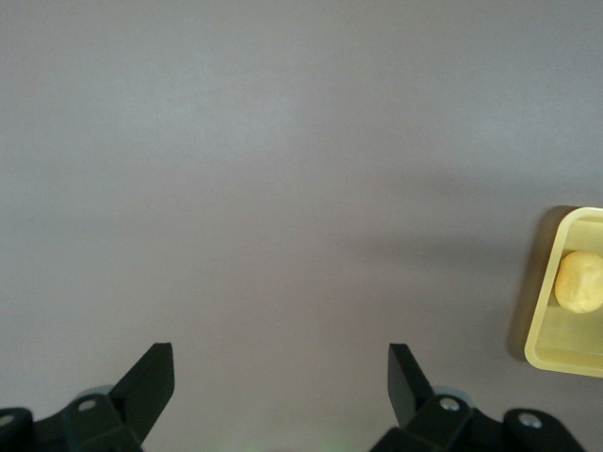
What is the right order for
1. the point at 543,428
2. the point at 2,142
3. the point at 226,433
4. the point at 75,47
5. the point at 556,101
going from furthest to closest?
the point at 226,433
the point at 2,142
the point at 75,47
the point at 556,101
the point at 543,428

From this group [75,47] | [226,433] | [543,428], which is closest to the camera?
[543,428]

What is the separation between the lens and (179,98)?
21.69 inches

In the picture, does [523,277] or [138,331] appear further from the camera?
[138,331]

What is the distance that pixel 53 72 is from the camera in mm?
561

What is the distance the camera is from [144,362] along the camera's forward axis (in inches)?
5.18

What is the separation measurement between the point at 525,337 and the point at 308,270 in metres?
0.364

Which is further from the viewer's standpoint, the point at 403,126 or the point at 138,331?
the point at 138,331

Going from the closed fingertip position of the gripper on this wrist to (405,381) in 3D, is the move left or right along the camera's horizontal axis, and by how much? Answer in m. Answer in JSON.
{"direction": "right", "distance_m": 0.044}

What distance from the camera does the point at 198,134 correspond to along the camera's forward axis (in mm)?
561

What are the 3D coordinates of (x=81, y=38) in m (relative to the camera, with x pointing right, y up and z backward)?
(-0.335, 0.289, -0.545)

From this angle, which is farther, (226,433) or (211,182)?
(226,433)

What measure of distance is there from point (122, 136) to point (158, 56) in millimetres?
135

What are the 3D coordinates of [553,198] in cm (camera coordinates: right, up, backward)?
(36.5, 4.7, -53.0)

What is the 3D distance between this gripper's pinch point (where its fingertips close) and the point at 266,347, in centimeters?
49.0

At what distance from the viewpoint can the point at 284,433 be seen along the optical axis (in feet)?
2.187

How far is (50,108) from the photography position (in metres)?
0.575

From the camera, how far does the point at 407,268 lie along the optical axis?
575 millimetres

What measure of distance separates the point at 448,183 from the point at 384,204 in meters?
0.099

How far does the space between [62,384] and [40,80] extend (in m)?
0.548

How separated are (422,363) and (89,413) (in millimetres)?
594

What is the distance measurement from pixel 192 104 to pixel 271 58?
0.137m

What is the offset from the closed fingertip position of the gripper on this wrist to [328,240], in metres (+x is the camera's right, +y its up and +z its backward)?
(0.048, 0.045, -0.414)

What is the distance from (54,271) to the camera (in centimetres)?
64.1

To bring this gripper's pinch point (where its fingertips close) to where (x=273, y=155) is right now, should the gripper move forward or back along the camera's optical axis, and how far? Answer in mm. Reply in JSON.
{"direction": "forward", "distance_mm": 393}

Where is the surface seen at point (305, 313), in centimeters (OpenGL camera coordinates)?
(0.2, -13.9, -60.9)

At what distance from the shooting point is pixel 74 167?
0.594 m
